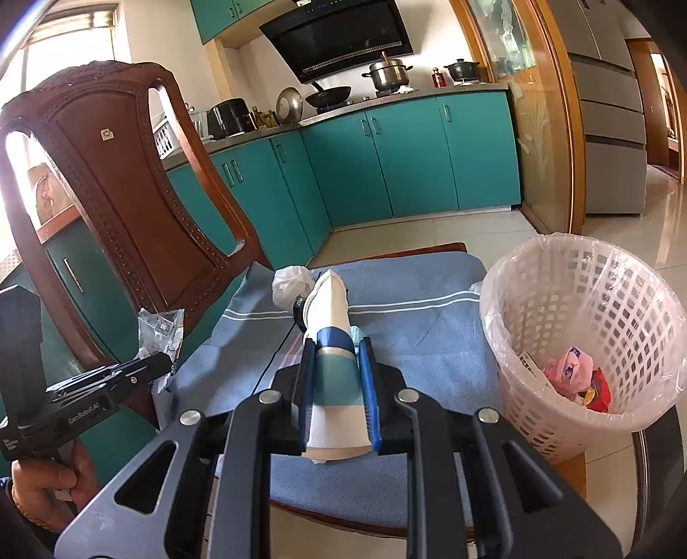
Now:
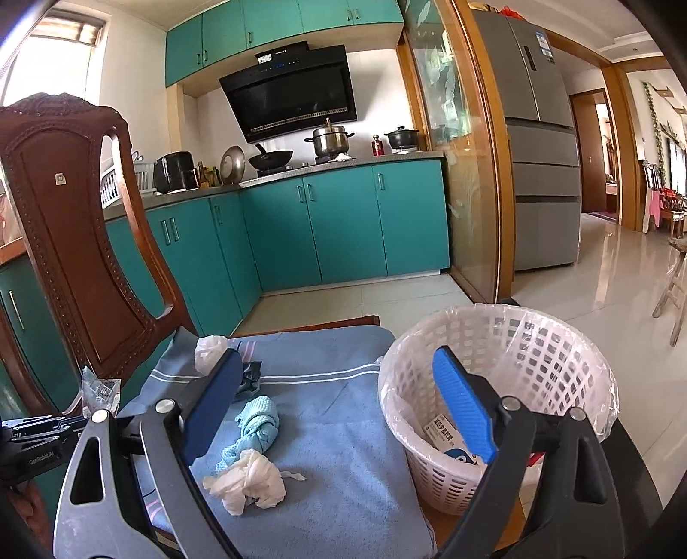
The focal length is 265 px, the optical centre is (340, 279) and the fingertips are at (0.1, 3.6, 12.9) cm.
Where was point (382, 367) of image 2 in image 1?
[483, 292]
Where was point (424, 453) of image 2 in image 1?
[533, 389]
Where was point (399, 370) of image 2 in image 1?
[498, 297]
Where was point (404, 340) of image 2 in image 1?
[502, 265]
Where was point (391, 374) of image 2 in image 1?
[495, 299]
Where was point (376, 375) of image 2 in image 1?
[471, 302]
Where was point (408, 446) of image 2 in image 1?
[516, 380]
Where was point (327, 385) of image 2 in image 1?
[420, 313]
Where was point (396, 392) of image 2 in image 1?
[501, 319]
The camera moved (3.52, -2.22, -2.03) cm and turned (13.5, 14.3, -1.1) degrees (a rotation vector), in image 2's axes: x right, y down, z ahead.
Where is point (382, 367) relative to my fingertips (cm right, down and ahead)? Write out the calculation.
Same point in image 1: (483, 292)
Lens distortion: too large to triangulate
Depth by eye ≈ 28.4 cm
Right of the camera ≈ 4.8 cm
Down from the camera ≈ 9.9 cm
Offset = (right, down, depth) − fingertips = (4.8, 9.9, 28.4) − (0.1, 3.6, 12.9) = (4.7, 6.3, 15.5) cm
Would closing now pinch that exact spot? no
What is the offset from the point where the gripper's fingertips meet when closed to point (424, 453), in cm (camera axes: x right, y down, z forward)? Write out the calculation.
Same point in image 1: (533, 389)
Lens distortion: too large to triangulate
Depth by eye ≈ 16.9 cm
Right of the camera ≈ 6.6 cm
Down from the camera ≈ 13.8 cm
Offset = (right, down, depth) − fingertips = (6.6, 13.8, 16.9) − (0.1, 3.6, 12.9) = (6.5, 10.2, 4.0) cm
Would closing now pinch that exact spot? no
